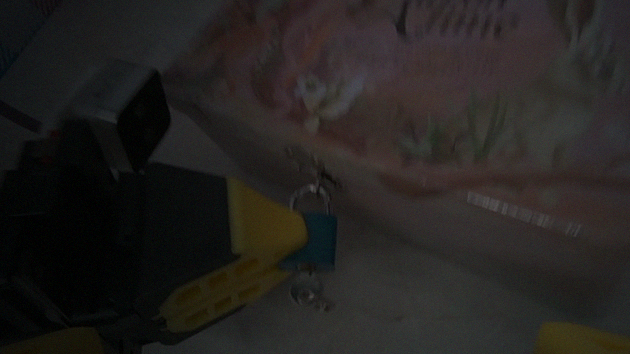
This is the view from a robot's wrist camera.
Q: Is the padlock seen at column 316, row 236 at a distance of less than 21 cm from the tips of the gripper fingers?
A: yep
